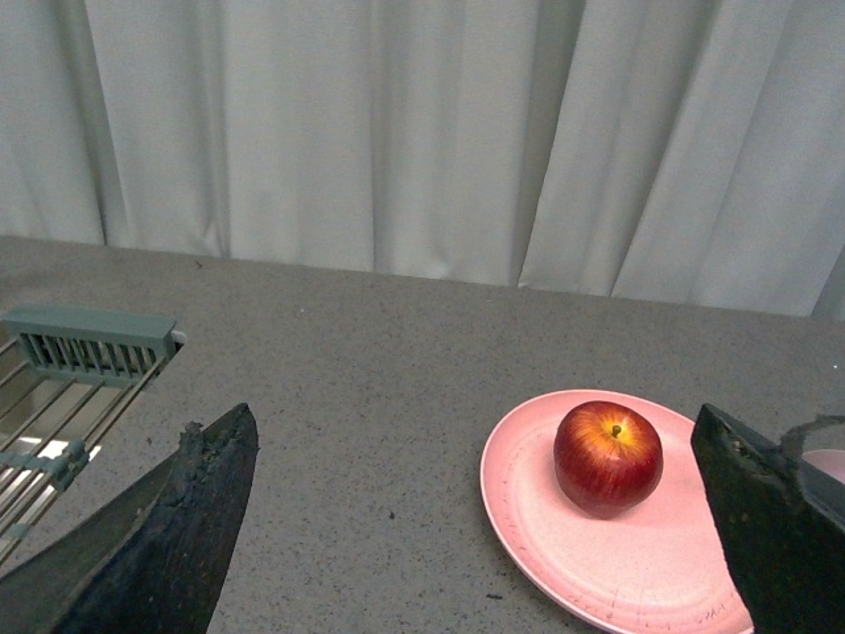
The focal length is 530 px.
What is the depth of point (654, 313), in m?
0.687
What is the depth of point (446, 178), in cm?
65.6
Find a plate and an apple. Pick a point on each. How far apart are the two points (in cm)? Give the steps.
Plate: at (643, 571), depth ≈ 37.4 cm
Apple: at (609, 449), depth ≈ 37.4 cm
Gap in the image plane ≈ 9.1 cm
Depth gap = 37.4 - 37.4 = 0.0 cm
Total distance = √(gap in the image plane² + depth gap²) = √(9.1² + 0.0²) = 9.1 cm
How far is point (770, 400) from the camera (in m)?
0.553
